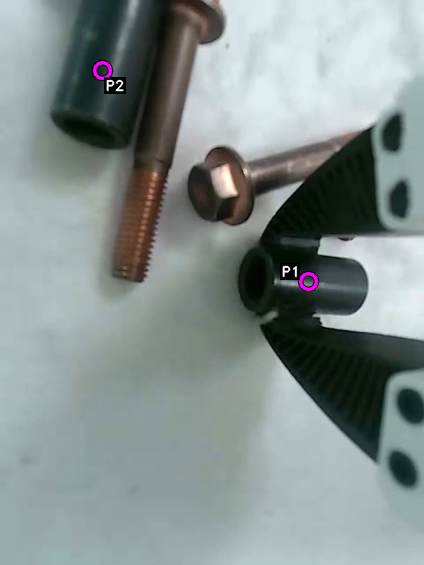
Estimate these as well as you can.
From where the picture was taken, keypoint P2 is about 90 mm away.
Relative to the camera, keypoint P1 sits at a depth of 114 mm.
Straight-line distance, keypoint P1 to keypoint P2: 75 mm.
